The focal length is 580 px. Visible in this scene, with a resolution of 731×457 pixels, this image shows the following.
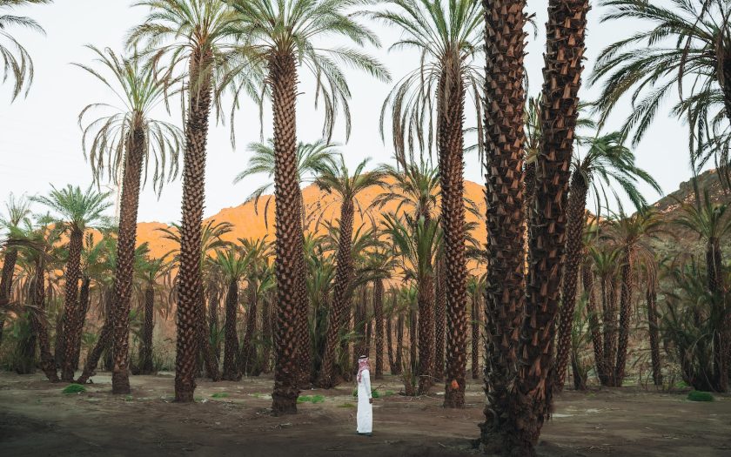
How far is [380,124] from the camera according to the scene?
20078mm

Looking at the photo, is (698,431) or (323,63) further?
(323,63)

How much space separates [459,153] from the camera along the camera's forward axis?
59.1 ft

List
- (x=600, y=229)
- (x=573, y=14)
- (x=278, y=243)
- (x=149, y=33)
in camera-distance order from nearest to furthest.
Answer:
(x=573, y=14) < (x=278, y=243) < (x=149, y=33) < (x=600, y=229)

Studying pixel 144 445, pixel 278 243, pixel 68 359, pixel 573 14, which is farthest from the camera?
pixel 68 359

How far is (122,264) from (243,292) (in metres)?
23.0

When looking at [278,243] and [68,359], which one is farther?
[68,359]

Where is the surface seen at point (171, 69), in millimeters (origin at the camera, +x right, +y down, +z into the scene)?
(-6453, -5284, 19234)

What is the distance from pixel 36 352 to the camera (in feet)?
109

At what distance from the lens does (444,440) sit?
1041cm

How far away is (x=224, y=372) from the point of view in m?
31.6

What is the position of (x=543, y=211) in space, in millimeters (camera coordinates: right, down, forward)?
(2633, -258, 8578)

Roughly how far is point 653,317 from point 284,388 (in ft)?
67.5

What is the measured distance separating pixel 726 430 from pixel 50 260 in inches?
743

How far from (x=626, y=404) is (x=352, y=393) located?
1039 cm

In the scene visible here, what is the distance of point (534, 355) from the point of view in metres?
8.54

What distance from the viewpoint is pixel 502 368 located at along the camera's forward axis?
945 centimetres

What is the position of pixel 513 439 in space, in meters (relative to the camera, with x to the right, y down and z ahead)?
(2.25, 3.20, 8.80)

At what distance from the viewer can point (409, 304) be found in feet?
120

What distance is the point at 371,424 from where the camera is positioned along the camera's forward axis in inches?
495

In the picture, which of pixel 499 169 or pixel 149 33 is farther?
pixel 149 33

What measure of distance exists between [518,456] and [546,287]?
2.58 metres

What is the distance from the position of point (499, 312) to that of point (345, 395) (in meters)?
15.4
